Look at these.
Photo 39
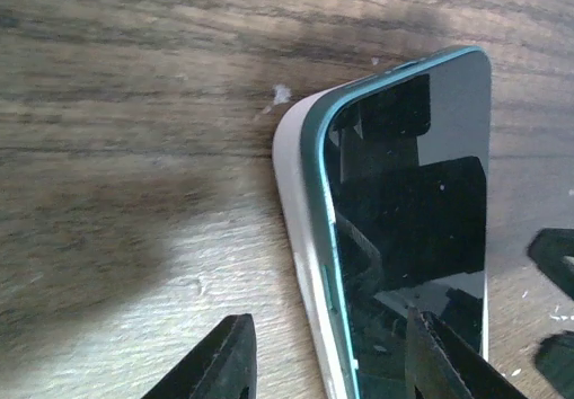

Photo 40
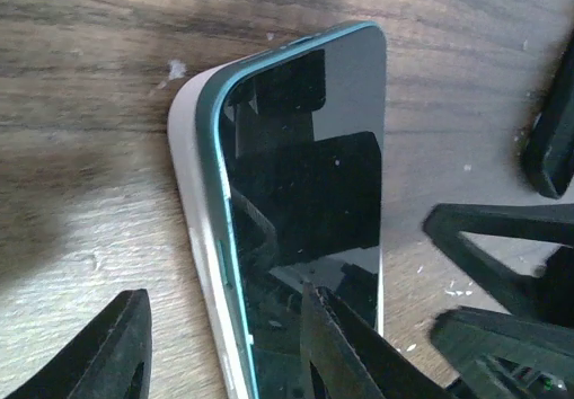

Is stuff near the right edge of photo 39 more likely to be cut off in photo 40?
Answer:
no
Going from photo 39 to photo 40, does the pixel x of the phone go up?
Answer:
no
